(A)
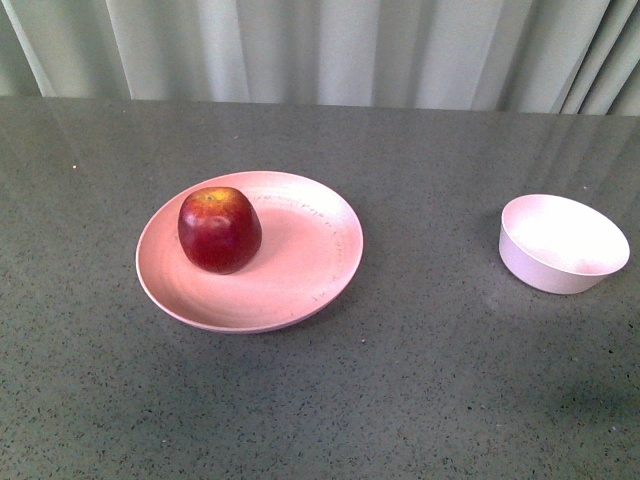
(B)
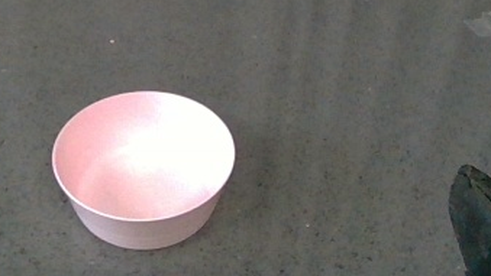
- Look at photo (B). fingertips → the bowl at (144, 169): 33.7 centimeters
